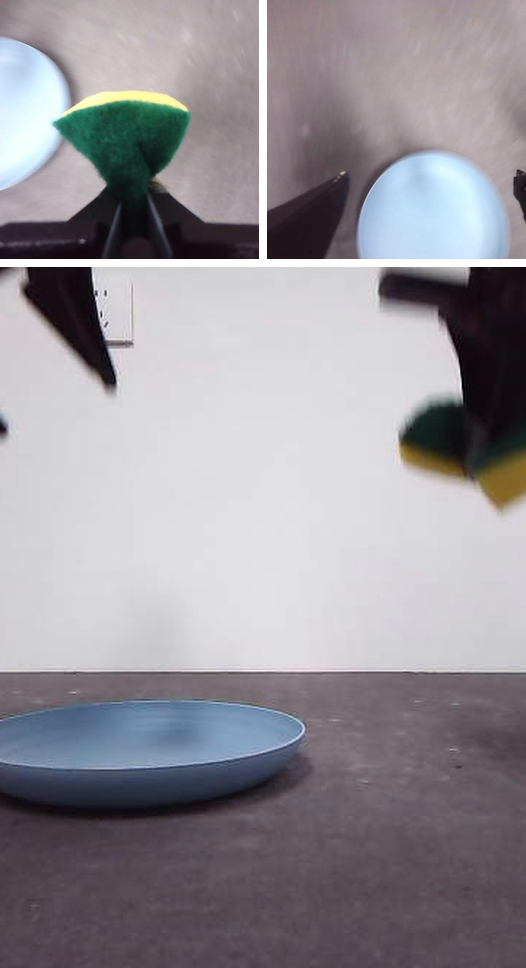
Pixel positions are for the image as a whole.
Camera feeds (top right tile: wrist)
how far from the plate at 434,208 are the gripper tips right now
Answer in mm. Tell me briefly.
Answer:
Roughly 233 millimeters.
